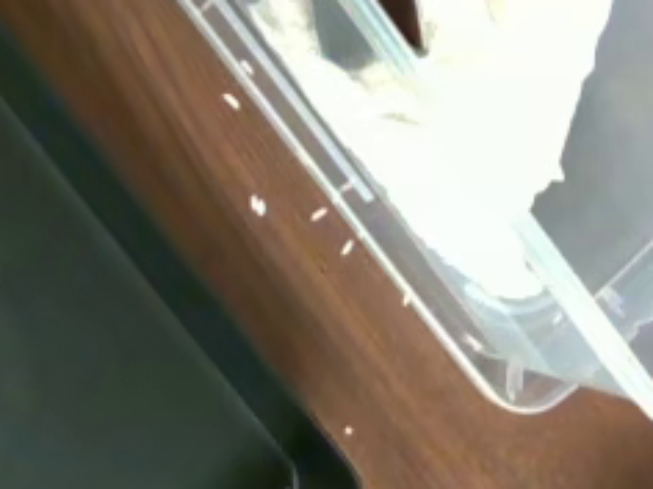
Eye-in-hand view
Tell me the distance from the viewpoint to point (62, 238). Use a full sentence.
Looking through the camera, point (62, 238) is about 311 millimeters away.
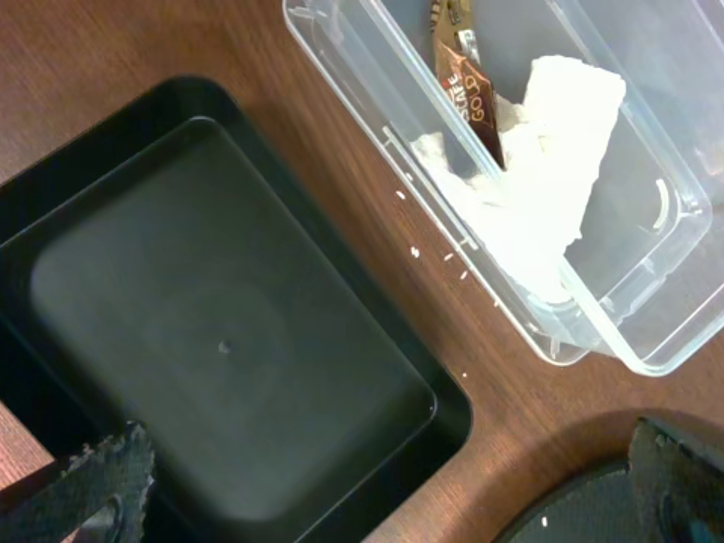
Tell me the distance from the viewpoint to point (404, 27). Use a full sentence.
Looking through the camera, point (404, 27) is about 338 millimeters away.
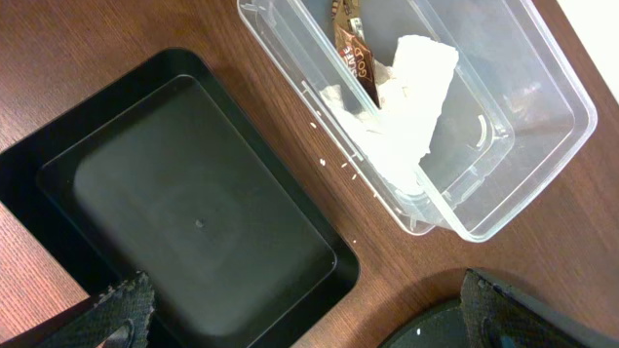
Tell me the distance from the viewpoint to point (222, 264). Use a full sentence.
Looking through the camera, point (222, 264) is about 310 millimeters away.
